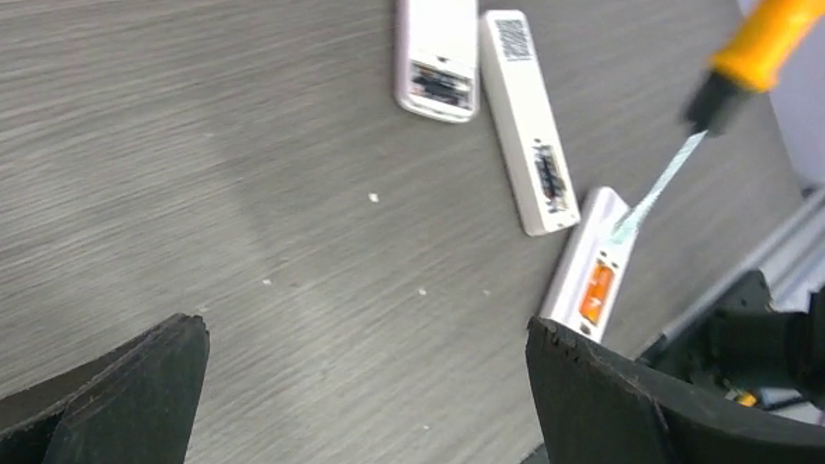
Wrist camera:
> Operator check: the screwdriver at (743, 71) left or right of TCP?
Right
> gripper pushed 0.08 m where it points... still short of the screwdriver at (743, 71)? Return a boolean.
False
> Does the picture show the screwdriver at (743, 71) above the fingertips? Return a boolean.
True
